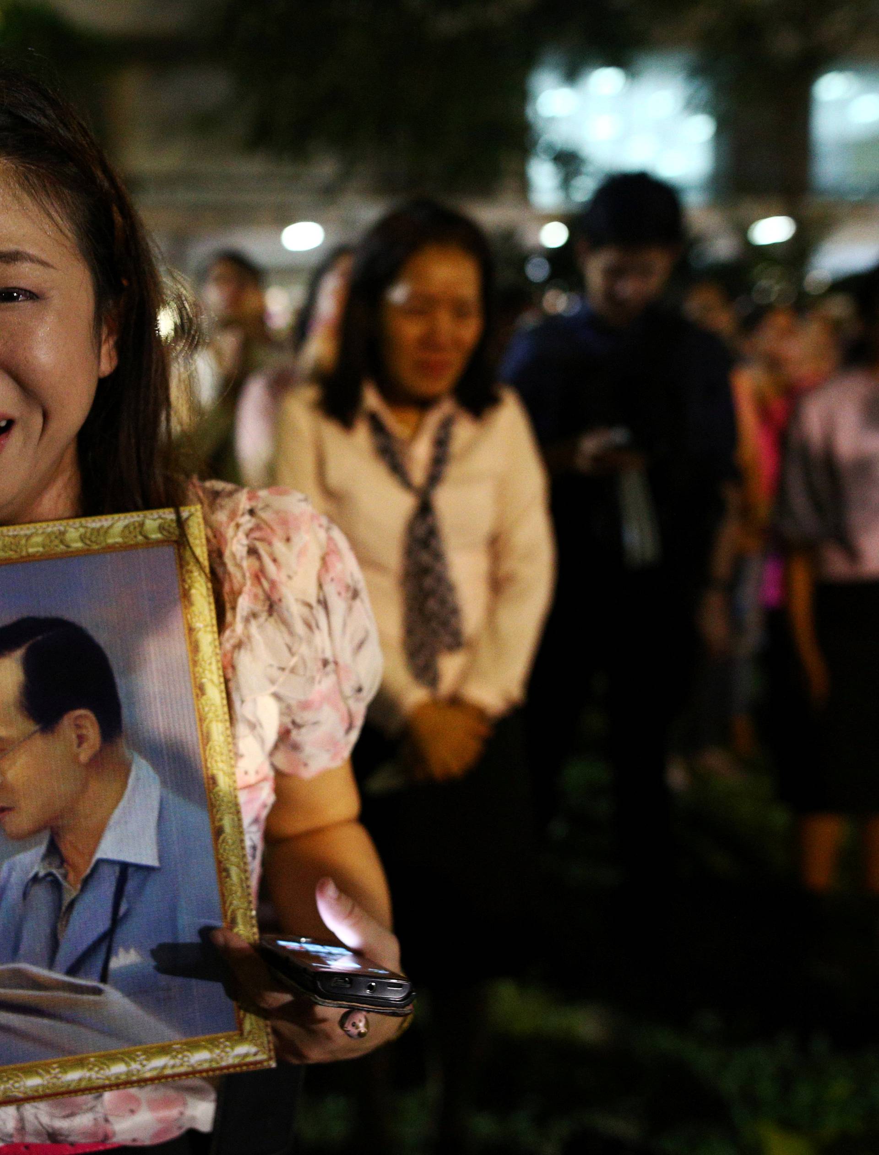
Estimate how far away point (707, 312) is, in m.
5.336
